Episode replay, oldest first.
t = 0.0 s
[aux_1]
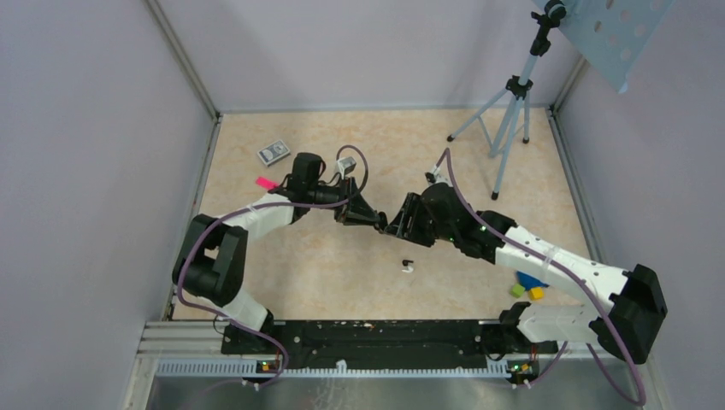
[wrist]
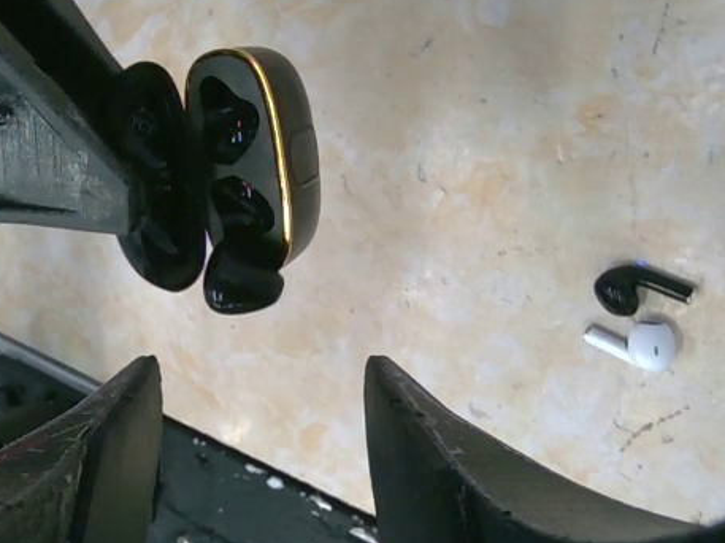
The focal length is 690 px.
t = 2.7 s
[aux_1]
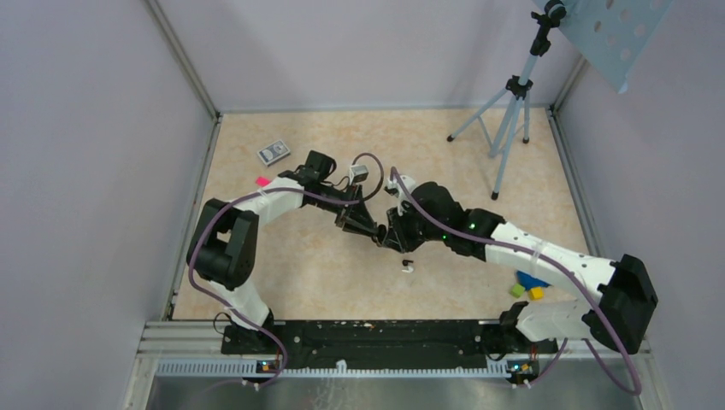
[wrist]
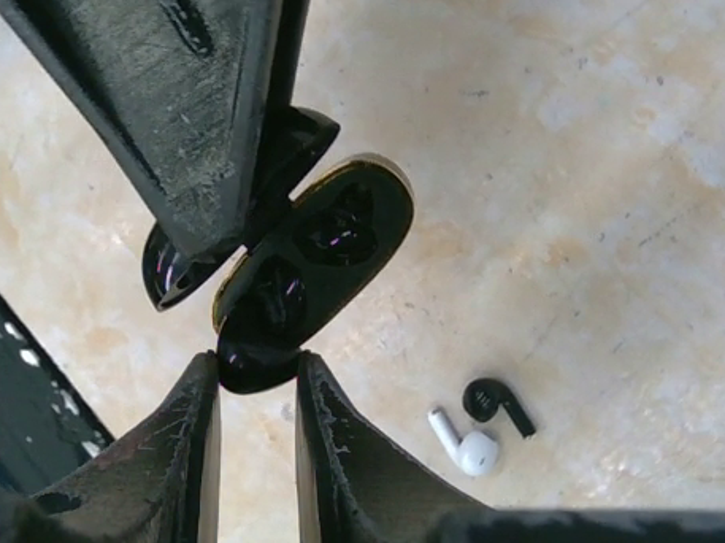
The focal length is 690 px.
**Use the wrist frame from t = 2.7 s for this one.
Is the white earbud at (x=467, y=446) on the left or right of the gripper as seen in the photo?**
Right.

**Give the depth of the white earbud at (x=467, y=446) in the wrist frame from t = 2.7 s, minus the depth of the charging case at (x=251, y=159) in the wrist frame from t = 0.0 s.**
115 millimeters.

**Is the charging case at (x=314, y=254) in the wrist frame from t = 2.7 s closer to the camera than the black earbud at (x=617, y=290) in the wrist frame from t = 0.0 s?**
Yes.

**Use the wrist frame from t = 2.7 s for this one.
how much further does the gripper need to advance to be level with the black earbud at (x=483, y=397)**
Around 56 millimeters.

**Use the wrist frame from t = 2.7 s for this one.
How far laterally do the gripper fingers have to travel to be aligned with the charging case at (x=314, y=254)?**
Right by 11 millimeters.

